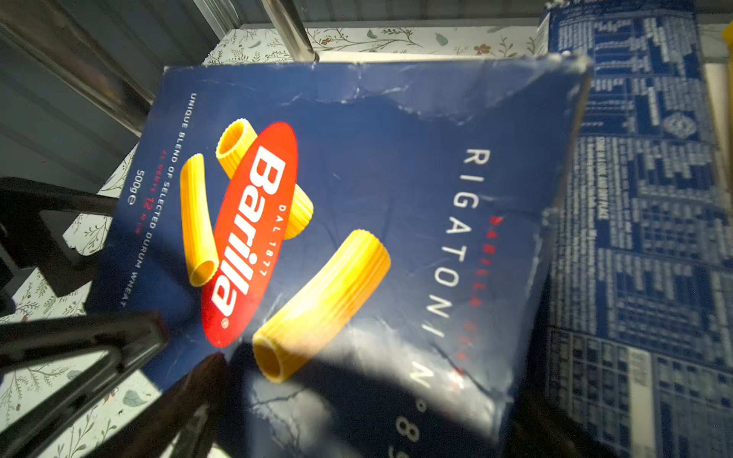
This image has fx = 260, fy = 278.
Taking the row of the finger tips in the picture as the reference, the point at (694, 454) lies below it.
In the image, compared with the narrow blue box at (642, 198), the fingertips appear lower.
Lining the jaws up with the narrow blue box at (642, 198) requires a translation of 5.0 inches right and 1.9 inches up.
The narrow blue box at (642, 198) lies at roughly 4.4 inches from the camera.
